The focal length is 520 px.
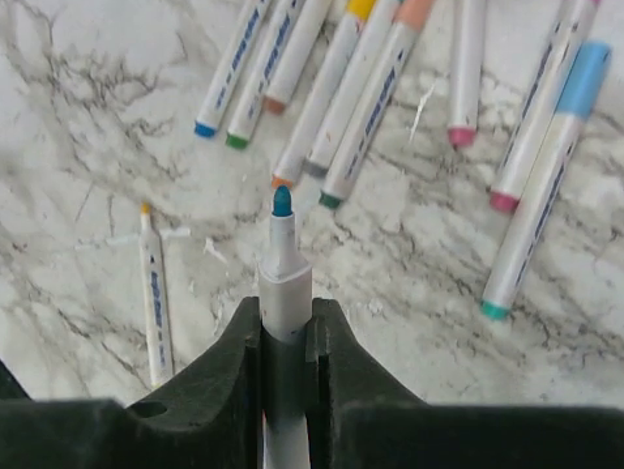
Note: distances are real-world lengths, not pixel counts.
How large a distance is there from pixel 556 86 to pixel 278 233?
0.157 m

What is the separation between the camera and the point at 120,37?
31.3 cm

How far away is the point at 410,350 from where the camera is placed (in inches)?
9.79

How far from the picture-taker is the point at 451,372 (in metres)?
0.241

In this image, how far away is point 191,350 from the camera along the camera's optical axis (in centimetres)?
29.7

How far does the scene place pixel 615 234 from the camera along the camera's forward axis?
0.704 ft

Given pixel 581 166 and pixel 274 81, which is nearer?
pixel 581 166

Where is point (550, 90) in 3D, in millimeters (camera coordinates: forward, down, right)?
(216, -61, 101)

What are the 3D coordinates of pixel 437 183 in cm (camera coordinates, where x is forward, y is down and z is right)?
(24.3, -2.4, 5.9)

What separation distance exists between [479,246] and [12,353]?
1.044ft

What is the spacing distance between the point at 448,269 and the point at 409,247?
0.070ft

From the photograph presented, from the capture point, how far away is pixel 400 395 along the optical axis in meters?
0.080

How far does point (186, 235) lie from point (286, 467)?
0.185 metres

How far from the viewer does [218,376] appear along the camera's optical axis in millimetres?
88

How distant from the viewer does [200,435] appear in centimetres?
5.2

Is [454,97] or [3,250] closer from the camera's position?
[454,97]

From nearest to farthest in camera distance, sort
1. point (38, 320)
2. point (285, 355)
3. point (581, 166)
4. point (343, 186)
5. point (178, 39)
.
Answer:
point (285, 355) < point (581, 166) < point (343, 186) < point (178, 39) < point (38, 320)

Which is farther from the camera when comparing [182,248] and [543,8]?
[182,248]

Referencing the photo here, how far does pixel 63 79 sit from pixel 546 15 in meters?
0.283

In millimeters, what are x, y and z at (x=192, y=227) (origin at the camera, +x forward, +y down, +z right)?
(295, -4, -68)

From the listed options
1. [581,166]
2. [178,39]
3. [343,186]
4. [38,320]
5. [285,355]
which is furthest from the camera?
[38,320]

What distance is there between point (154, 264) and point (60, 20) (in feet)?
0.568

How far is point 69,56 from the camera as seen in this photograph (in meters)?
0.328
